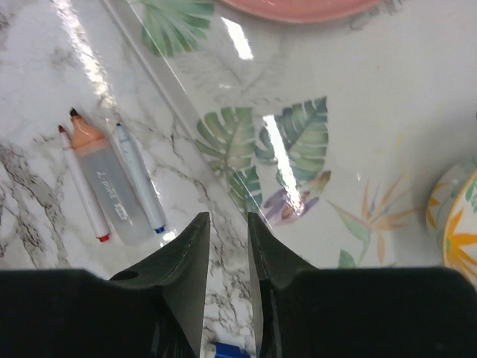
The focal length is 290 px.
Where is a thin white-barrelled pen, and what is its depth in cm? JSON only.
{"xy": [146, 194], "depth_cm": 21.4}
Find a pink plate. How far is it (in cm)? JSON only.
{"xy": [299, 11], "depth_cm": 18.4}
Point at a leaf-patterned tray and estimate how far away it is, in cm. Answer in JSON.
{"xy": [329, 127], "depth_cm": 21.5}
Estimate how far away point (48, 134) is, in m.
0.20
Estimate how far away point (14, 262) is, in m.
0.22
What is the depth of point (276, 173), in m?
0.22
